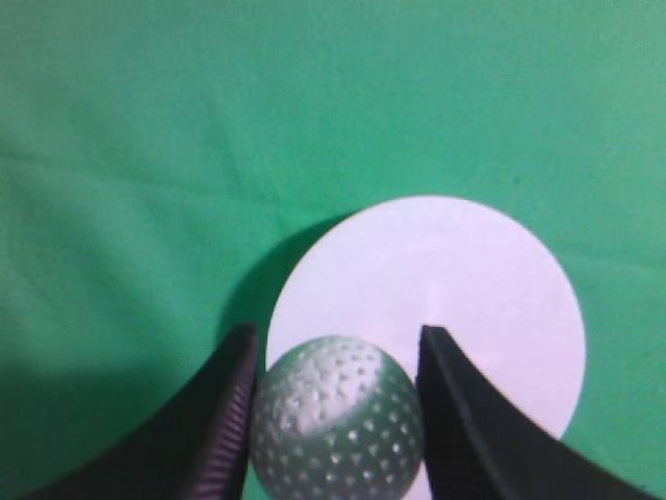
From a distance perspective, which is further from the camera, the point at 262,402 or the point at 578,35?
the point at 578,35

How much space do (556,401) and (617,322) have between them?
38 mm

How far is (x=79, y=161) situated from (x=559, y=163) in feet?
0.62

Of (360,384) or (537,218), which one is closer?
(360,384)

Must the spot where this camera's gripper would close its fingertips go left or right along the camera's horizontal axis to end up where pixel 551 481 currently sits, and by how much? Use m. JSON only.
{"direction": "right", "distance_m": 0.025}

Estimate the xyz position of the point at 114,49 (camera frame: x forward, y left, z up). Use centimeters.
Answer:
(21.1, 8.9, 7.5)

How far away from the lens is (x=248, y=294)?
0.20 meters

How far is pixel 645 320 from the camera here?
7.56 inches

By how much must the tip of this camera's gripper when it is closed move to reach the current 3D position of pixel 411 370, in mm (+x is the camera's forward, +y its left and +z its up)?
(70, -27, -19)

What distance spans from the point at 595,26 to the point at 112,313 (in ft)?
0.72

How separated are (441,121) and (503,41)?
0.04 meters

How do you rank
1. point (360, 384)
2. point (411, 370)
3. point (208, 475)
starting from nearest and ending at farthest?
point (208, 475)
point (360, 384)
point (411, 370)

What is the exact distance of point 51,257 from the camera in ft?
0.69

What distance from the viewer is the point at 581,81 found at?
0.20 m

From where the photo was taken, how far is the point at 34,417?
208 millimetres

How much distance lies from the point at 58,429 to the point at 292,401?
0.504 ft

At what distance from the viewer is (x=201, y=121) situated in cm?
20.7

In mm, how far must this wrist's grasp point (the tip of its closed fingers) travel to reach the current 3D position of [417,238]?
79

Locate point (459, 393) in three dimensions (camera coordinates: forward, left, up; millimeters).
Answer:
(89, -22, -28)

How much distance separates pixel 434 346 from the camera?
0.11 m

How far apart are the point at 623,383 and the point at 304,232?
13.2cm

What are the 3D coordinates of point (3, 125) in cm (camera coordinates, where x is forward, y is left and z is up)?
(21.3, 13.6, 4.4)

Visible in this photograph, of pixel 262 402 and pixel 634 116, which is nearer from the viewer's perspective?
pixel 262 402

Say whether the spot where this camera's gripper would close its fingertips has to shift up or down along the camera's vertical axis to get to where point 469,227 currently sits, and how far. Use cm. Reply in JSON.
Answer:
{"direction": "up", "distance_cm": 3.4}

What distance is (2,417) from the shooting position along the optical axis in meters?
0.21

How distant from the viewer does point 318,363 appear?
0.11 m

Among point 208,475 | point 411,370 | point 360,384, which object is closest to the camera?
point 208,475
